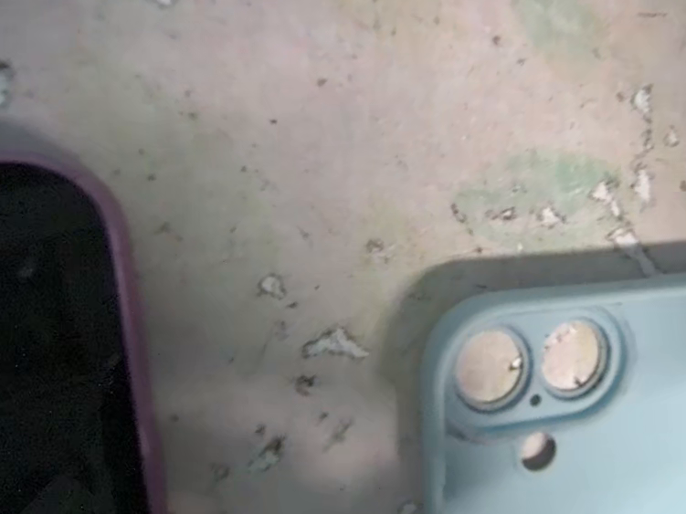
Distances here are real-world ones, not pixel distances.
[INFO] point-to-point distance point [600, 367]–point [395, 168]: 5.7 centimetres
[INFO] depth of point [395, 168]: 11.1 centimetres
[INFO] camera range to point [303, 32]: 10.7 centimetres
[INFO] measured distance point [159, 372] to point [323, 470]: 3.2 centimetres
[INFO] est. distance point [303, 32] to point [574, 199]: 5.7 centimetres
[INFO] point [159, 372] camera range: 11.1 centimetres
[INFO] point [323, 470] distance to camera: 11.6 centimetres
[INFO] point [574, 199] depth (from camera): 11.5 centimetres
